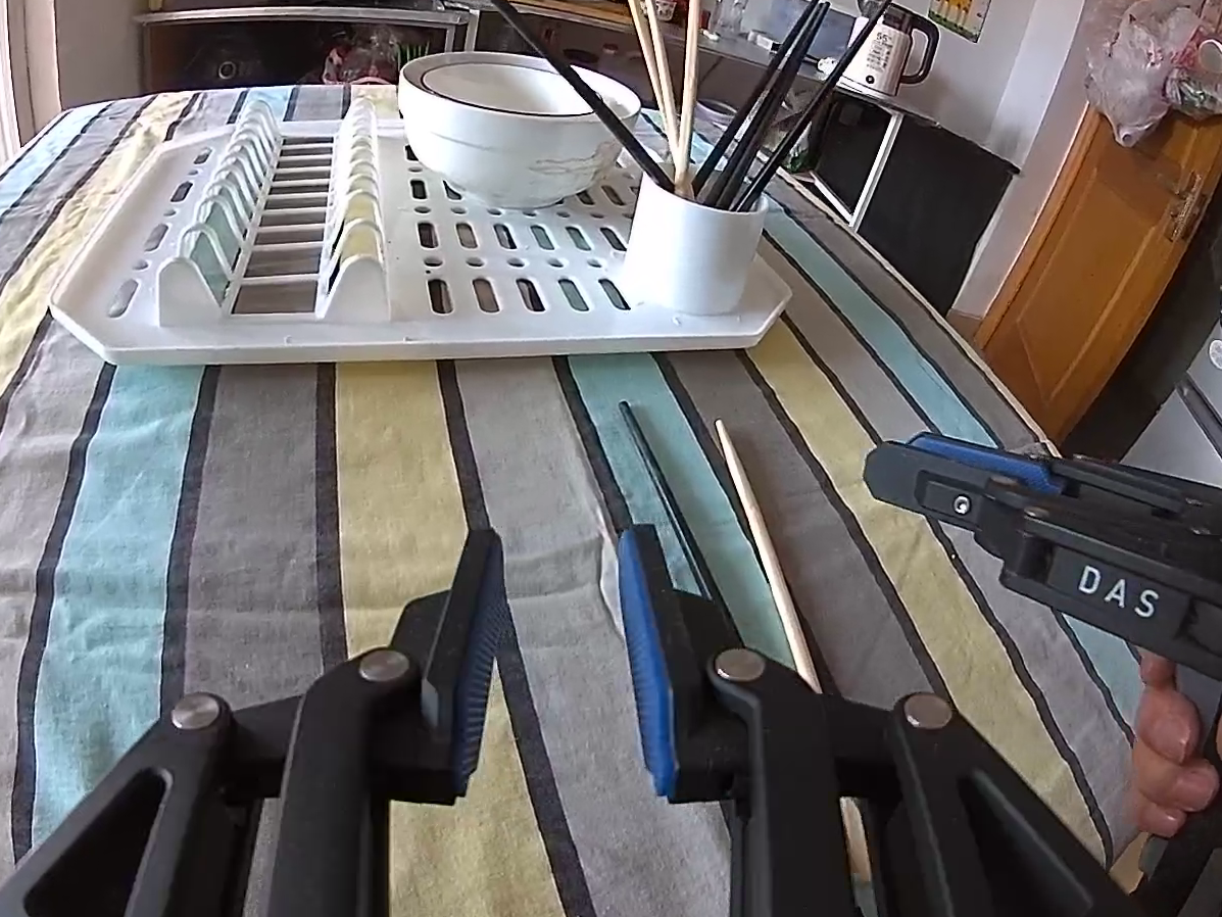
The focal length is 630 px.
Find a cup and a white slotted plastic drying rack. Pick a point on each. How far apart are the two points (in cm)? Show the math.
Cup: pixel (688, 258), depth ~ 30.2 cm
White slotted plastic drying rack: pixel (262, 240), depth ~ 31.4 cm
Gap in the image plane ~ 22.8 cm
Depth gap = 31.4 - 30.2 = 1.2 cm
Distance = sqrt(gap in the image plane**2 + depth gap**2) = sqrt(22.8**2 + 1.2**2) = 22.8 cm
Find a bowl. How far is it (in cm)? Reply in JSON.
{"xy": [495, 125], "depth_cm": 31.6}
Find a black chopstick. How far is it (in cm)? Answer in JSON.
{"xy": [608, 121], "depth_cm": 24.5}
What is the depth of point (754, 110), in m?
0.326
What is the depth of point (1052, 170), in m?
1.523
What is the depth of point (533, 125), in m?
0.317
